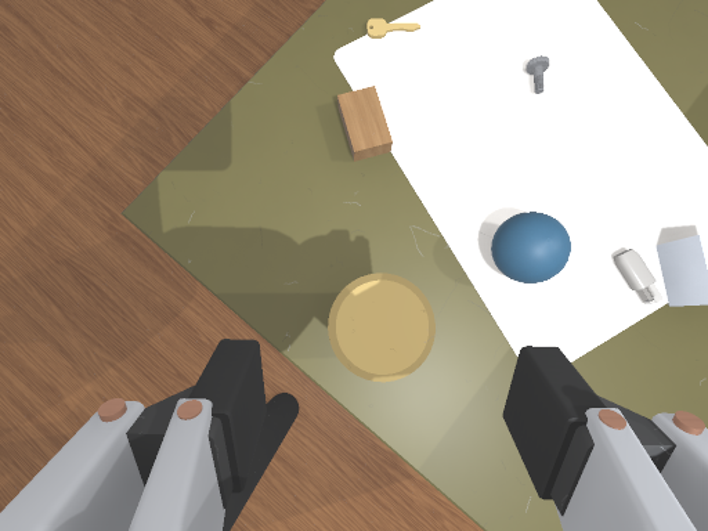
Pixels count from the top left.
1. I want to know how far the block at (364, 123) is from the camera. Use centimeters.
approximately 31.3 cm
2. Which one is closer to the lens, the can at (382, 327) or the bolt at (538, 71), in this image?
the can
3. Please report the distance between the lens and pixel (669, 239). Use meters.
approximately 0.318 m
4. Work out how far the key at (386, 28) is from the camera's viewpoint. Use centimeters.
approximately 34.4 cm
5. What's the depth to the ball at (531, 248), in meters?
approximately 0.261 m
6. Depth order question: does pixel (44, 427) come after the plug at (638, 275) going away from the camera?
yep
